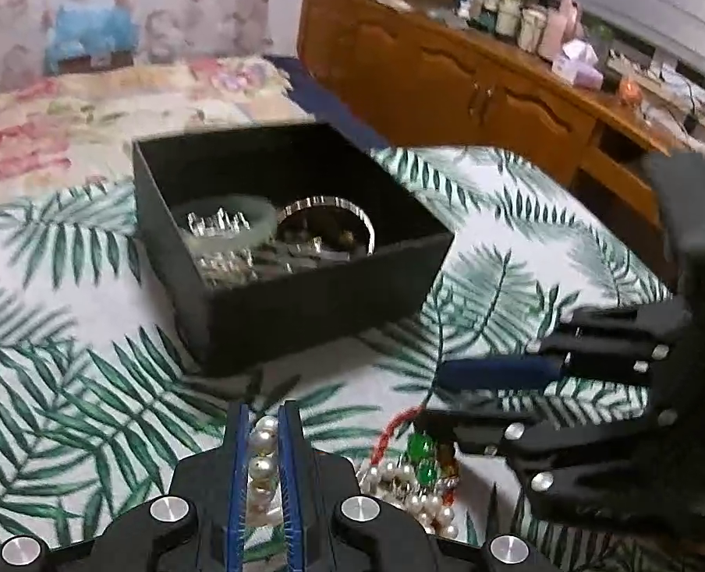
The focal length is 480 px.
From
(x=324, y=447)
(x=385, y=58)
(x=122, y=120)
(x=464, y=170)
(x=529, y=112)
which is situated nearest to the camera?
(x=324, y=447)

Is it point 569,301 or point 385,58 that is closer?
point 569,301

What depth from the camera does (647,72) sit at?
4.318 ft

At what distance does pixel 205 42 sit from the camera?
1.847m

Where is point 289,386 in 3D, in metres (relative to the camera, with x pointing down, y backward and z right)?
(0.046, -0.214, -0.028)

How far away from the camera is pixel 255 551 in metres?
0.155

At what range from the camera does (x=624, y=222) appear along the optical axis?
127.5 centimetres

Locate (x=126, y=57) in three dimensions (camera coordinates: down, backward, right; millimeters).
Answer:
(-918, -1583, -848)

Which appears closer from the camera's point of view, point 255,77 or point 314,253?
point 314,253

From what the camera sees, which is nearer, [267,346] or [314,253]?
[267,346]

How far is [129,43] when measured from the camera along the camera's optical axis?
1.600 m

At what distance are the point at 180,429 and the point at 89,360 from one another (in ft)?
0.185

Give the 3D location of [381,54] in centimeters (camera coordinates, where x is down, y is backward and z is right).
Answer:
(-90.2, -173.0, 14.4)

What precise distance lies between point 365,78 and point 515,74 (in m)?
0.731

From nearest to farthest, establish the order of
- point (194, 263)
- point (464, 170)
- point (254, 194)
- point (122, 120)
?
point (194, 263)
point (254, 194)
point (464, 170)
point (122, 120)

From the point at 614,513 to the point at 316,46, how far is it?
7.427ft

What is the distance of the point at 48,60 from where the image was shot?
4.799 ft

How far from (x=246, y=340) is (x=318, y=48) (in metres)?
2.158

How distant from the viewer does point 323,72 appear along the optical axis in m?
2.065

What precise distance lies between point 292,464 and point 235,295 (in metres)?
0.096

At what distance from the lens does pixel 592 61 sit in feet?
4.043

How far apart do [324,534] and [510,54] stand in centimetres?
158.4

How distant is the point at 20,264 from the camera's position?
22.2cm
